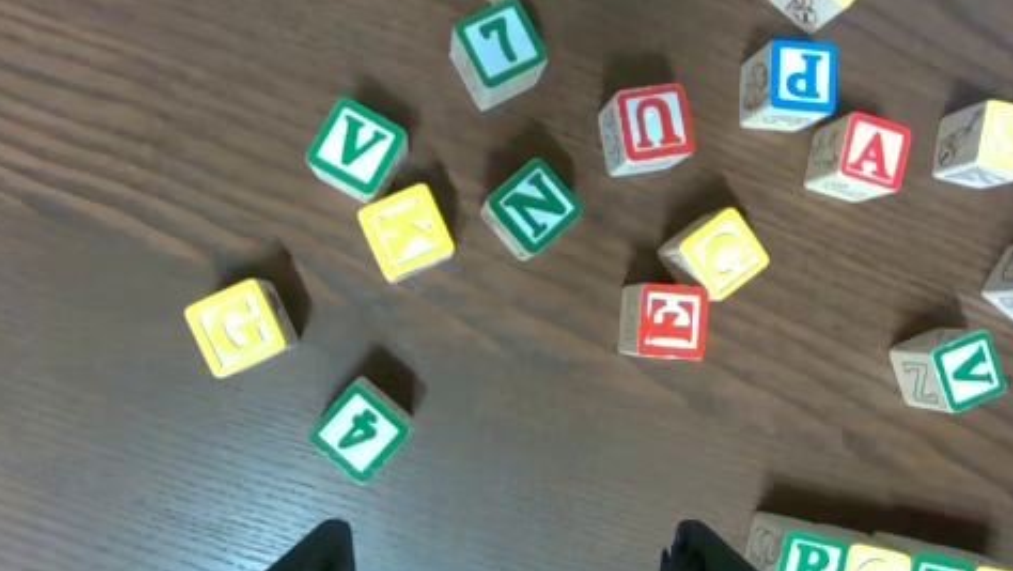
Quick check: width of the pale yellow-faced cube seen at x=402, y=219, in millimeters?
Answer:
30 millimeters
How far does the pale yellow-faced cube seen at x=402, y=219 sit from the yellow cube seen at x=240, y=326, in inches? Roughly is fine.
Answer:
3 inches
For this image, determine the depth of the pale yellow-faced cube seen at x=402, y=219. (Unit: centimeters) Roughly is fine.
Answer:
27 centimeters
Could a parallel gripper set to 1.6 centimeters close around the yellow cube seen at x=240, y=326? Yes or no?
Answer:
no
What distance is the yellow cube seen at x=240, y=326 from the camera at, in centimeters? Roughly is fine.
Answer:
27 centimeters
